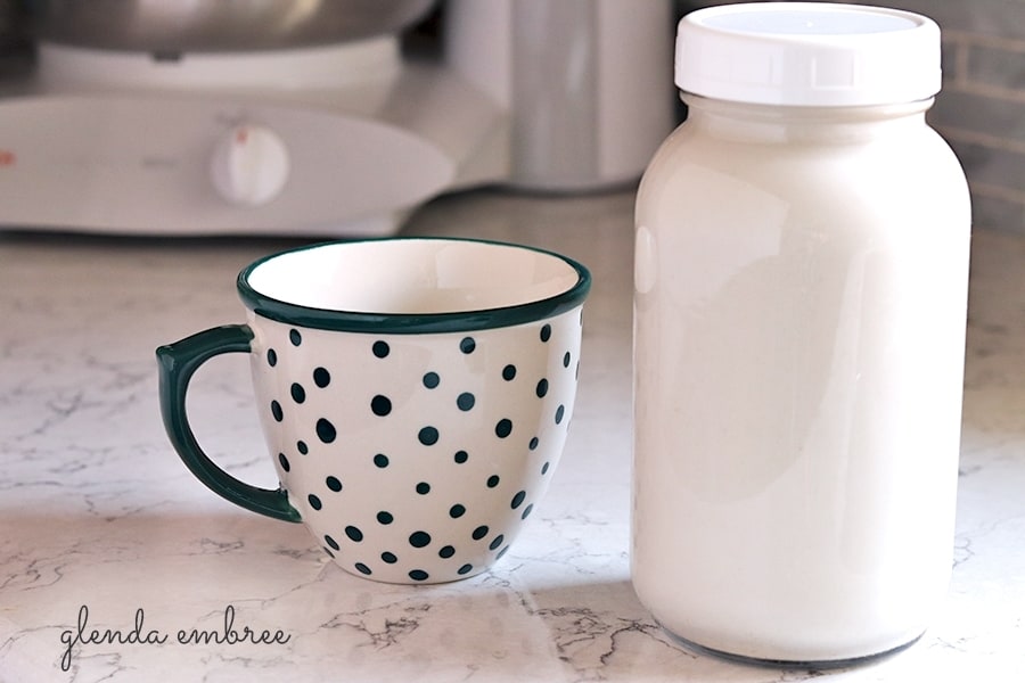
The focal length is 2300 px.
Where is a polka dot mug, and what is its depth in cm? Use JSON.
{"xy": [400, 395], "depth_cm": 69.2}
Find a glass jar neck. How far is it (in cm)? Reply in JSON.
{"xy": [798, 120], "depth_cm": 63.5}
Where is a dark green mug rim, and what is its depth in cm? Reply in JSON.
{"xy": [413, 319], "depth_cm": 68.4}
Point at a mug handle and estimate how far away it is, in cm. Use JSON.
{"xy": [183, 434], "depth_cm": 73.1}
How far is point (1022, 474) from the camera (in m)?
0.83
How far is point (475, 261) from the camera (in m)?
0.76
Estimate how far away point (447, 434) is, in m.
0.70
